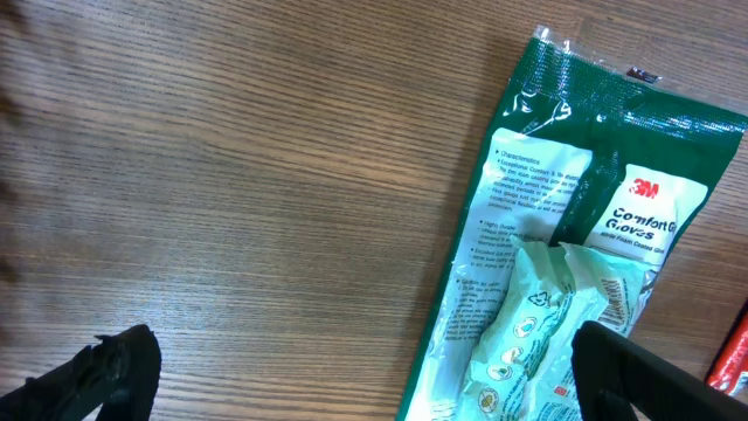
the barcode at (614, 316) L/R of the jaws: Right
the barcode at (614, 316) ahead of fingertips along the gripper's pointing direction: 0.07 m
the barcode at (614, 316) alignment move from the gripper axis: Right 0.12 m, then down 0.06 m
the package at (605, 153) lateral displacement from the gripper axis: Right 0.11 m
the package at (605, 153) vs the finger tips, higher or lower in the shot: Higher
